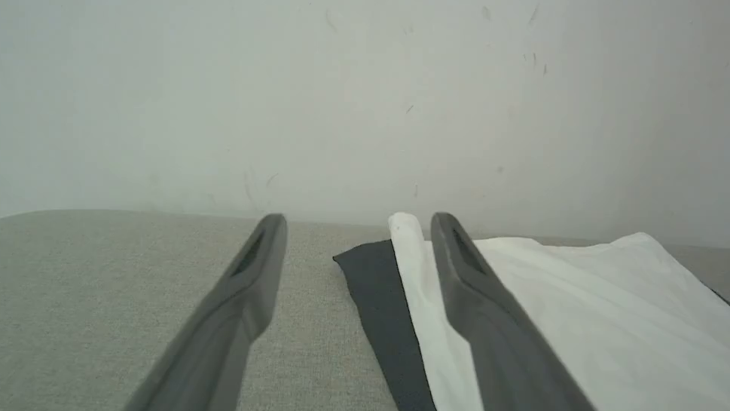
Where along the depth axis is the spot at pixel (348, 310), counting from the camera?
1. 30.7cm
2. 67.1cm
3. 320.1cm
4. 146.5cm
1.
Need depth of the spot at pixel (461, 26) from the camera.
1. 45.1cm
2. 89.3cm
1.
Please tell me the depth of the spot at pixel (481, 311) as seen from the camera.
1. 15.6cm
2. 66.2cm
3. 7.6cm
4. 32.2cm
3.
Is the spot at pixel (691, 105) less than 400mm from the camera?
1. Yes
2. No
2.
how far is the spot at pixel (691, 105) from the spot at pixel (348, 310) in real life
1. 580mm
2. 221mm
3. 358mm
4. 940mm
1.
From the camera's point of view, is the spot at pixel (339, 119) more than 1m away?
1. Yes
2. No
2.
